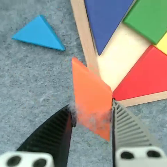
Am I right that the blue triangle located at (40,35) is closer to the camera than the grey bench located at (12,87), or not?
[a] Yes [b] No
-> a
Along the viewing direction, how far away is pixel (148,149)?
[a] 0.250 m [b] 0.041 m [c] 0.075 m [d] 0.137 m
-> c
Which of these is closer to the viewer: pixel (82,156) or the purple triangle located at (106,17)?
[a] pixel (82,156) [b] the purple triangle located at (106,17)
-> b
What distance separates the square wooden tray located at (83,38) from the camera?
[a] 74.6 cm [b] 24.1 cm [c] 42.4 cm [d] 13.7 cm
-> d
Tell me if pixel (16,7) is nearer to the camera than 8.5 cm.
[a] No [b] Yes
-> a
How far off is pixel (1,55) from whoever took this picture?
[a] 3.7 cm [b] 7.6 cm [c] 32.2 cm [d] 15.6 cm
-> d
